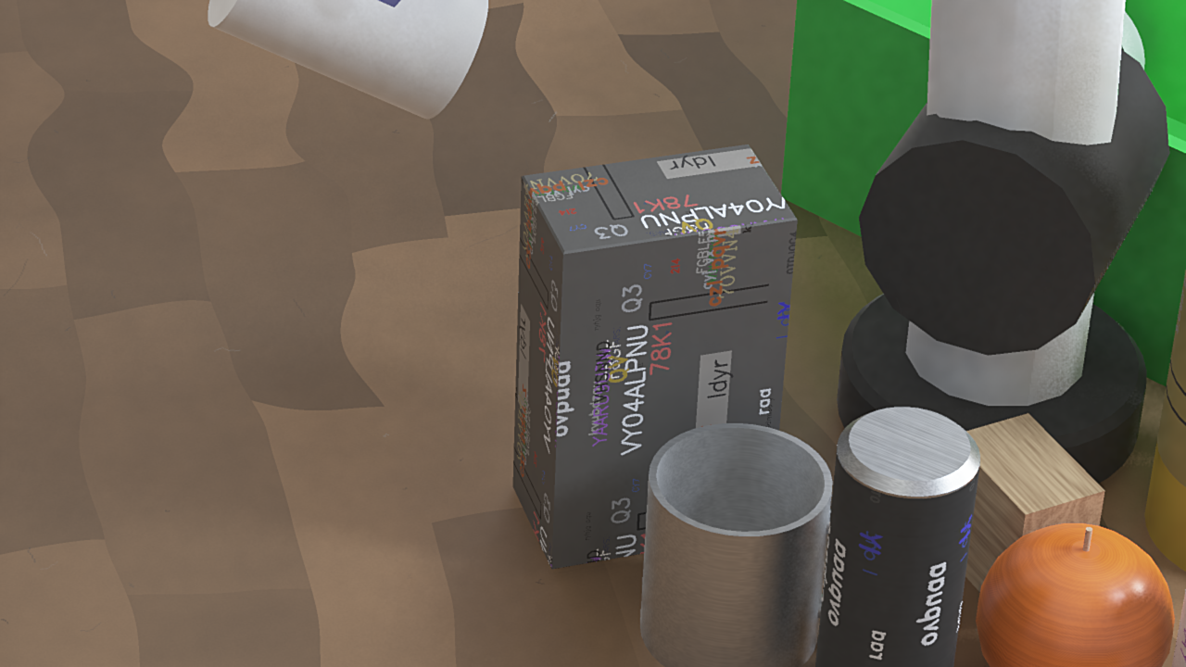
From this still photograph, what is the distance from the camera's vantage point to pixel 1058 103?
4.338 feet

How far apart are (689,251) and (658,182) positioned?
3.9 centimetres

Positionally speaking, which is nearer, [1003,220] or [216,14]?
[1003,220]

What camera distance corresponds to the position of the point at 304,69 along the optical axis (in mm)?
1680

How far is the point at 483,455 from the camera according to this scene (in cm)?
142.3

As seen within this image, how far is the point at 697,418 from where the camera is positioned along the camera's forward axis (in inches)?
52.70

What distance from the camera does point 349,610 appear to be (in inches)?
52.63

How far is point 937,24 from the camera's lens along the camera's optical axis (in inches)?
52.61

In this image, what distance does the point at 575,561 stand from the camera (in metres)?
1.36

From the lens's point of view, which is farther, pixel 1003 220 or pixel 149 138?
pixel 149 138

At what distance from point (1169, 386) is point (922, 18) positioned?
322 millimetres

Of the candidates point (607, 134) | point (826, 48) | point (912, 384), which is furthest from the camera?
point (607, 134)

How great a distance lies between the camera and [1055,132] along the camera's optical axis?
4.363ft

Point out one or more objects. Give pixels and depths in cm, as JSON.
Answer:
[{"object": "mug", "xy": [735, 573], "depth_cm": 127.3}]

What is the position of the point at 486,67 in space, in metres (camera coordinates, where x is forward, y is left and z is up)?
(1.688, 0.054, 0.136)

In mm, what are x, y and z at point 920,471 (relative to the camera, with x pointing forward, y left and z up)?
(1205, -120, -51)

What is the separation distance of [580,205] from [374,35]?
0.20 m

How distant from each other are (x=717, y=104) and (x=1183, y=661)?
20.05 inches
